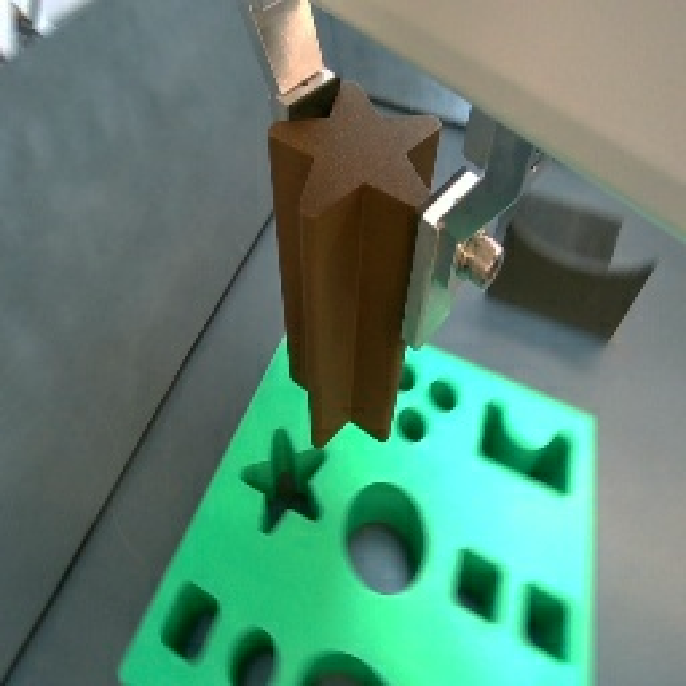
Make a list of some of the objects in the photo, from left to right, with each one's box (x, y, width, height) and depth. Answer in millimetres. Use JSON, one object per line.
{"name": "green shape sorter board", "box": [121, 343, 474, 343], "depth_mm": 252}
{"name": "dark gray curved block", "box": [488, 196, 166, 144], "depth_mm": 375}

